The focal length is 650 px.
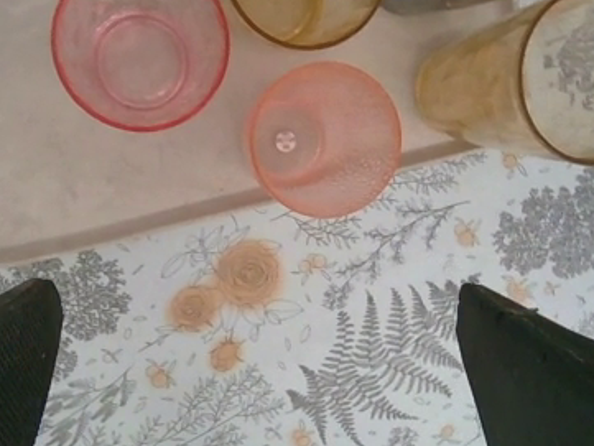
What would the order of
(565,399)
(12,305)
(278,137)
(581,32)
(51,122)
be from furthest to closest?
(278,137), (51,122), (581,32), (12,305), (565,399)

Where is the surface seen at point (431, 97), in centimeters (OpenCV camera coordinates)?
(8.1, -7.6, 39.7)

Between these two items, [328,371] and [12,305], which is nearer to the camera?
[12,305]

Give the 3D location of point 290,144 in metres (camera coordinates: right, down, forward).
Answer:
(-0.005, -0.050, 0.411)

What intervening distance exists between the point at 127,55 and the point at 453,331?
0.288 meters

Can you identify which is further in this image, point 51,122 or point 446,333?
point 446,333

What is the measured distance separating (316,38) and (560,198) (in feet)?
0.723

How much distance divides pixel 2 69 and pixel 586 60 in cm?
31.8

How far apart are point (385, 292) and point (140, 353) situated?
0.555ft

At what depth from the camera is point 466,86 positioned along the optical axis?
0.346 m

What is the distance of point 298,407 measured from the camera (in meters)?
0.443

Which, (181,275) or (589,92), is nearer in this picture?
(589,92)

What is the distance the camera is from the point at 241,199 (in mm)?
412

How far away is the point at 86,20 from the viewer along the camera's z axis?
36.3cm

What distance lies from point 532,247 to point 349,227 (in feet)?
0.449

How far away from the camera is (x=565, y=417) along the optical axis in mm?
99

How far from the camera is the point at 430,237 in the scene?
0.449 metres

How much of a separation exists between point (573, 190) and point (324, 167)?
0.192 meters

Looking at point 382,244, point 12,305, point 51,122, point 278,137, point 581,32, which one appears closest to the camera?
point 12,305

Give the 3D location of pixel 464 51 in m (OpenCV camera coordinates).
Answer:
(0.091, -0.093, 0.356)

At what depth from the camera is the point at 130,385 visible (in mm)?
413

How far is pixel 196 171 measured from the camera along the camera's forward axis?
40.2cm

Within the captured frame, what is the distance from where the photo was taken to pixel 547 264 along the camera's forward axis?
47.4cm
